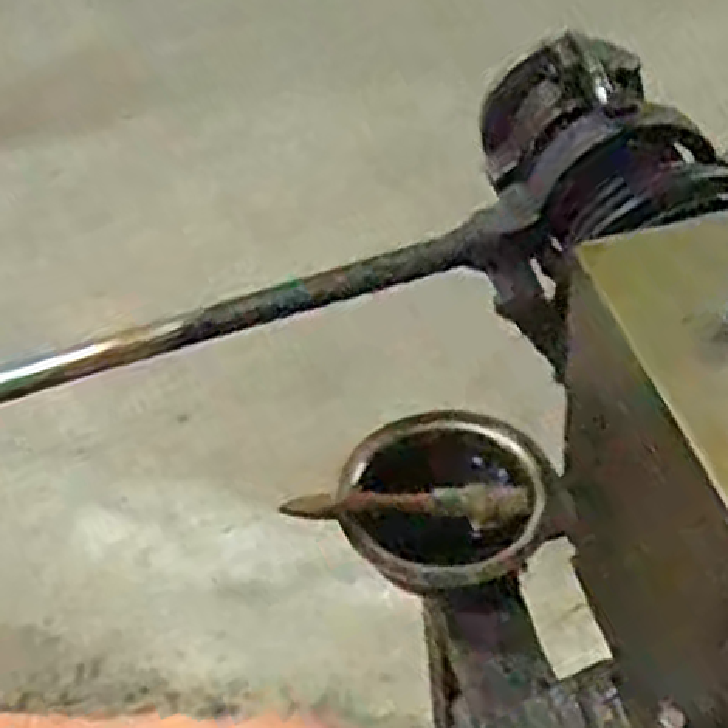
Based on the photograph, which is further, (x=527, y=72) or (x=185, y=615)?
(x=185, y=615)

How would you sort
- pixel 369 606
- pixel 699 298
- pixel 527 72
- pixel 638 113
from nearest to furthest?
pixel 699 298, pixel 638 113, pixel 527 72, pixel 369 606

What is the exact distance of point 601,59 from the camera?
0.647 meters

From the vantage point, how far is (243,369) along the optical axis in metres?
1.698

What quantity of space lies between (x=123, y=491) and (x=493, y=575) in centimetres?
119.7

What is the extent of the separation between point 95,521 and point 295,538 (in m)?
0.310

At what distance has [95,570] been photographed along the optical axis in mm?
1669

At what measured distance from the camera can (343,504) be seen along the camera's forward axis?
0.718 meters

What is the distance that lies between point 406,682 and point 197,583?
1.054 ft

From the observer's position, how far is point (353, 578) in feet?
5.309

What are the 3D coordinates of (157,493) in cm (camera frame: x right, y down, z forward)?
(-31.7, 19.9, 182.4)

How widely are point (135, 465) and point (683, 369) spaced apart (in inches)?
55.67

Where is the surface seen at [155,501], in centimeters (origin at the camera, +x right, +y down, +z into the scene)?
(-31.6, 20.9, 180.9)

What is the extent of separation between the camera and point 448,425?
29.38 inches

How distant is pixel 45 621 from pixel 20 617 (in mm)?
34

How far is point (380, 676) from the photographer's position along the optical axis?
5.290 feet

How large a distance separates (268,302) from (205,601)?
3.501ft

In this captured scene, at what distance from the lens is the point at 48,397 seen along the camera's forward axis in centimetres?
174.0

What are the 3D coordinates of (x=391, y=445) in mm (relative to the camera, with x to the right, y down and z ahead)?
(18, 52, 749)

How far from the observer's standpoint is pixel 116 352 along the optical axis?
626 mm

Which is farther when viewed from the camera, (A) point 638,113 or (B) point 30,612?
(B) point 30,612

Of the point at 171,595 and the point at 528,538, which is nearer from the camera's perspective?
the point at 528,538

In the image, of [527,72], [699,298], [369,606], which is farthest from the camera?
[369,606]
